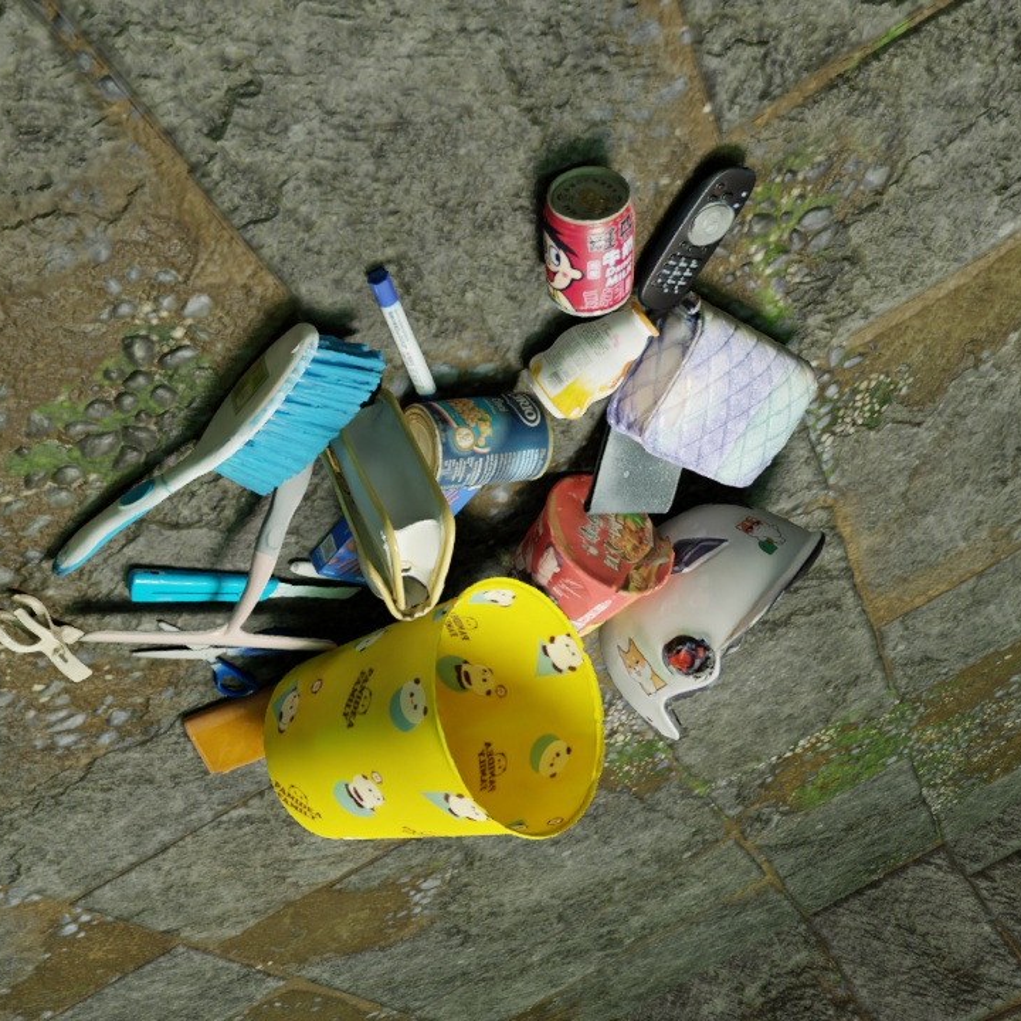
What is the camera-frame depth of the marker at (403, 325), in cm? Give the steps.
Opposite edges: (374, 266), (428, 398)
Real size across the line of sight ≈ 11.0 cm
Size in the image = √((428 − 374)² + (398 − 266)²) = 143 px
Focal length ≈ 1300 px
Depth = focal length × real size ÷ size in the image = 1300 × 11.0 ÷ 143 = 100.0 cm
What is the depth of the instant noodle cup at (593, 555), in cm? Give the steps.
Opposite edges: (553, 485), (659, 586)
Real size across the line of sight ≈ 14.1 cm
Size in the image = √((659 − 553)² + (586 − 485)²) = 146 px
Depth = focal length × real size ÷ size in the image = 1300 × 14.1 ÷ 146 = 125.5 cm
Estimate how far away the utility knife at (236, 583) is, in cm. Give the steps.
Opposite edges: (128, 586), (359, 588)
Real size across the line of sight ≈ 20.9 cm
Size in the image = √((359 − 128)² + (588 − 586)²) = 231 px
Depth = focal length × real size ÷ size in the image = 1300 × 20.9 ÷ 231 = 117.6 cm
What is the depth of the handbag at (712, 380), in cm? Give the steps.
Opposite edges: (642, 353), (784, 446)
Real size across the line of sight ≈ 15.0 cm
Size in the image = √((784 − 642)² + (446 − 353)²) = 170 px
Depth = focal length × real size ÷ size in the image = 1300 × 15.0 ÷ 170 = 114.7 cm
